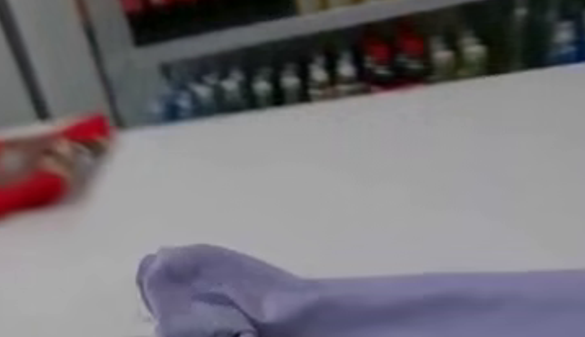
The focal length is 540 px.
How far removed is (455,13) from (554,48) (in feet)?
1.037

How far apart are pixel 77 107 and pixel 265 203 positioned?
1968 millimetres

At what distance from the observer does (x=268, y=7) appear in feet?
4.438

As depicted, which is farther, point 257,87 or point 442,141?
point 257,87

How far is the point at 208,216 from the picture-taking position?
44.3cm

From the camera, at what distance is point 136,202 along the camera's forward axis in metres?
0.491

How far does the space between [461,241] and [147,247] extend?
231 mm

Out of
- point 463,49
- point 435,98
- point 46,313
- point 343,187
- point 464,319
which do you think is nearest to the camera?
point 464,319

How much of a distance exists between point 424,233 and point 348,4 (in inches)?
40.85

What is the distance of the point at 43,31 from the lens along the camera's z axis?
6.725 ft

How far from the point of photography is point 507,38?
1306mm

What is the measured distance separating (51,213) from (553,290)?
1.389 ft

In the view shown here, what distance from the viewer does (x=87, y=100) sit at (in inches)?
85.68

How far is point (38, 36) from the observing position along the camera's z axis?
6.754ft

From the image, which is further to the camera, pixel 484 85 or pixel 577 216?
pixel 484 85

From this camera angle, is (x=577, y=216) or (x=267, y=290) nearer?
(x=267, y=290)

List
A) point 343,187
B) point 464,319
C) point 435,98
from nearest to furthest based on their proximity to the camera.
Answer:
point 464,319 → point 343,187 → point 435,98

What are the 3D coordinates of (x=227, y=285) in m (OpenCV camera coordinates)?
(-0.039, 0.069, 0.314)

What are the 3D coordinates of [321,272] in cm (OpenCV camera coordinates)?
(1.8, 6.9, 35.8)

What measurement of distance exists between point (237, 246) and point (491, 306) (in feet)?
0.580

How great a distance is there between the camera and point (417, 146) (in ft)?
1.594

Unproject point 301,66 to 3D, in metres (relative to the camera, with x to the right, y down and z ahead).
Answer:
(0.018, -0.279, 1.549)

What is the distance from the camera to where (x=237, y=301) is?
307mm
